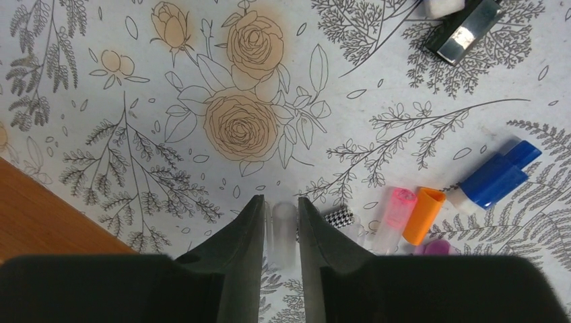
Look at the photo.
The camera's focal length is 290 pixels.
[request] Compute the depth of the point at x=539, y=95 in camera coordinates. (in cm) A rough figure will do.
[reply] 12
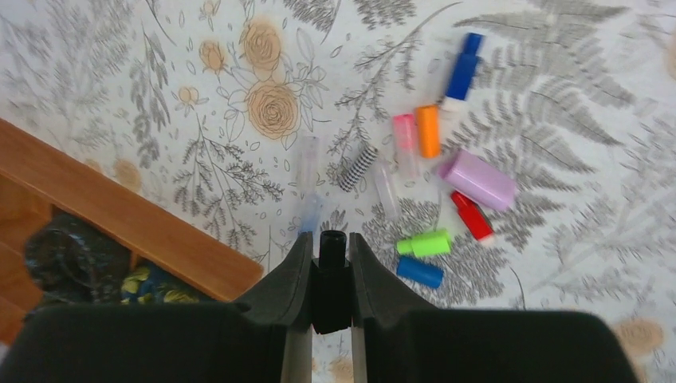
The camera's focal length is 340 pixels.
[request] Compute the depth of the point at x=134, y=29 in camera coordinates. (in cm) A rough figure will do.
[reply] 25
